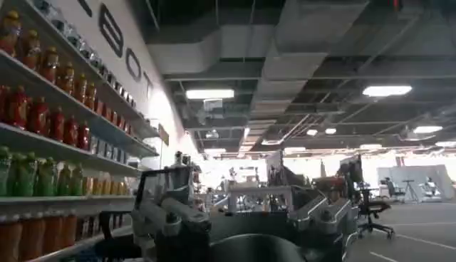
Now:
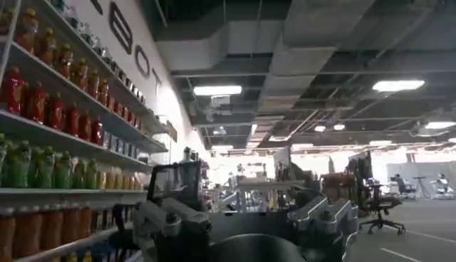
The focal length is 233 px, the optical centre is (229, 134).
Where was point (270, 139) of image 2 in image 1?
[263, 142]
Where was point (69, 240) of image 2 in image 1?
[52, 249]
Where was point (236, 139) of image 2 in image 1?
[229, 142]
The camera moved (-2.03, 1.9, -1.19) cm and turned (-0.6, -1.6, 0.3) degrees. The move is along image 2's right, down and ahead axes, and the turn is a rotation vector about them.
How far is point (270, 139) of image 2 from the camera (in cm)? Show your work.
Match in image 1: (263, 142)
Lens distortion: small
Corrected for the turn = (263, 142) rotated by (0.6, 1.6, -0.3) degrees = (270, 139)
Disparity in x = 270 - 270 = 0 px, too small to triangulate
Estimated depth ≈ 449.4 cm
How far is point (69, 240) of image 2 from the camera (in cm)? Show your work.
Match in image 1: (52, 249)
Lens distortion: small
Corrected for the turn = (52, 249) rotated by (0.6, 1.6, -0.3) degrees = (63, 245)
Disparity in x = 63 - 69 = -6 px, too small to triangulate
Estimated depth ≈ 114.5 cm
